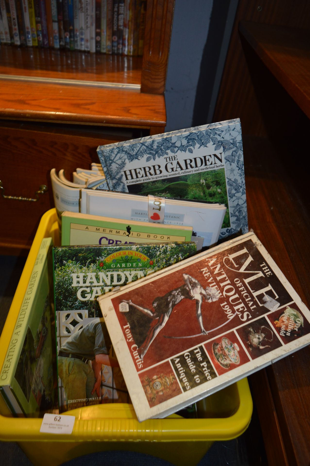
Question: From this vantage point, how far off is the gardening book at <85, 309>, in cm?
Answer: I'd say 66.0 centimetres.

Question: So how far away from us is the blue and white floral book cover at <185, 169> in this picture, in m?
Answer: 0.672 metres, roughly.

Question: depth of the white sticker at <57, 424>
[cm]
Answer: Estimated at 51.1 centimetres.

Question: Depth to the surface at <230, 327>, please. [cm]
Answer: 54.2 centimetres from the camera.

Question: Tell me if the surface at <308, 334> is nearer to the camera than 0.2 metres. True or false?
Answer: false

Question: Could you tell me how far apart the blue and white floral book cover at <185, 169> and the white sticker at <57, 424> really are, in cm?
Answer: Straight line: 41.9 centimetres.

